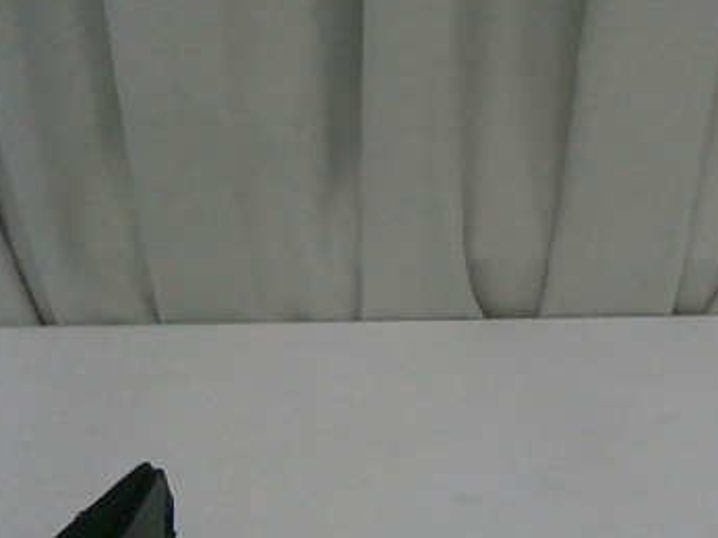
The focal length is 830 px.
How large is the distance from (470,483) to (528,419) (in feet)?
0.22

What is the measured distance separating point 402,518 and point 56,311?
0.30m

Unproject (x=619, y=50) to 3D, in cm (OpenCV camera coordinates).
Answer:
(14.3, -12.0, 44.8)

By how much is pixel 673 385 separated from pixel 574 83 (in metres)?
0.21

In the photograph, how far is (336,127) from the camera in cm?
50.0

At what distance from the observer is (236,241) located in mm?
548

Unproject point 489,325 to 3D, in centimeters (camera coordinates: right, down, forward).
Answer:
(9.4, 4.1, 58.9)

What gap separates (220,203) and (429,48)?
0.17m

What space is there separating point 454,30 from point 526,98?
67 mm

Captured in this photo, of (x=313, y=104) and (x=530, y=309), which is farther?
(x=530, y=309)

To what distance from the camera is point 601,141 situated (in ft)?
1.59

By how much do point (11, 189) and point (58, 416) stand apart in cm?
14.8

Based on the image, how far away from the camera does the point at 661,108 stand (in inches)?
18.42

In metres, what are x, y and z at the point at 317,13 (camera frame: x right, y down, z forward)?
(-0.022, -0.141, 0.459)

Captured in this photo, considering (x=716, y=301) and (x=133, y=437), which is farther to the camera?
(x=716, y=301)

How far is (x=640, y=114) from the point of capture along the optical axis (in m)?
0.47

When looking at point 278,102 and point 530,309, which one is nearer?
point 278,102

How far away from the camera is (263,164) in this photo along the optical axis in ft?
1.68

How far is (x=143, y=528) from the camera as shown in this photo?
3.58 inches

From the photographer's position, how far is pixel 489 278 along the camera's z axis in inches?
22.47

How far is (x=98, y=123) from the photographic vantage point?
0.51m
